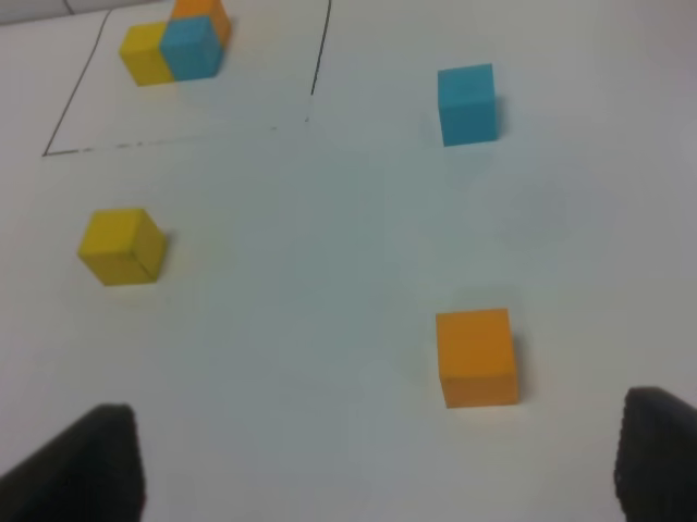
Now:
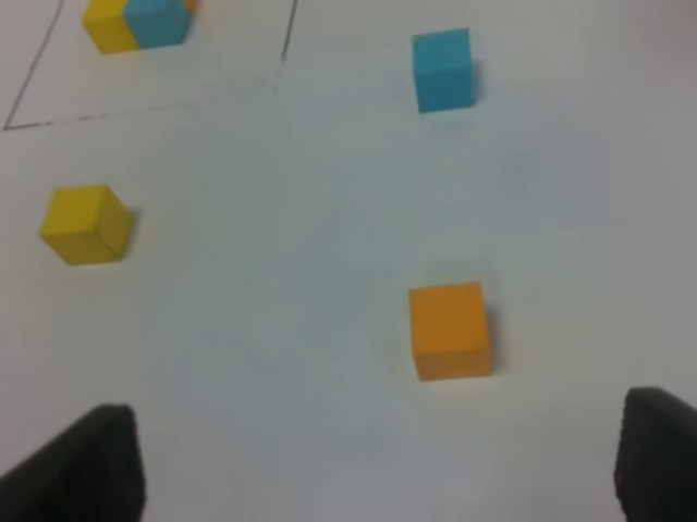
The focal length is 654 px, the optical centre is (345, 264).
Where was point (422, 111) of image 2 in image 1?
[446, 145]
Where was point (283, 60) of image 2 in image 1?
[313, 93]
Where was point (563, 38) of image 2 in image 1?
[586, 76]
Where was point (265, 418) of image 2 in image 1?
[293, 438]
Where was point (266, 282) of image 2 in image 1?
[295, 305]
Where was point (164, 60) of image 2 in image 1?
[199, 92]
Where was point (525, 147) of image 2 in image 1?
[549, 180]
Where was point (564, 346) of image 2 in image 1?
[589, 374]
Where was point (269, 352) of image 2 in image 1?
[297, 374]
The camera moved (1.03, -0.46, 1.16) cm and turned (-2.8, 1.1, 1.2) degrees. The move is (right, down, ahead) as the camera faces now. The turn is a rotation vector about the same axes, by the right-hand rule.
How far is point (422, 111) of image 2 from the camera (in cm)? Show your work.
Same point in image 1: (446, 145)
Lens distortion: small
With the camera's turn undone = (446, 145) rotated by (2.8, -1.1, -1.2) degrees = (431, 110)
Parallax in x = 431 - 422 = 9 px, too small to triangulate
Estimated depth: about 48.5 cm
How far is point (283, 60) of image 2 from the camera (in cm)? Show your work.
Same point in image 1: (313, 93)
Lens distortion: small
With the camera's turn undone = (313, 93) rotated by (2.8, -1.1, -1.2) degrees = (296, 59)
Parallax in x = 296 - 283 = 13 px
Pixels from centre = 296 - 345 = -49 px
Depth = (focal length * move right - pixels from centre * move ahead) / parallax = (654 * 1.03 - (-49) * 1.16) / 13 = (673.62 - (-56.84)) / 13 = 730.46 / 13 = 56.2 cm
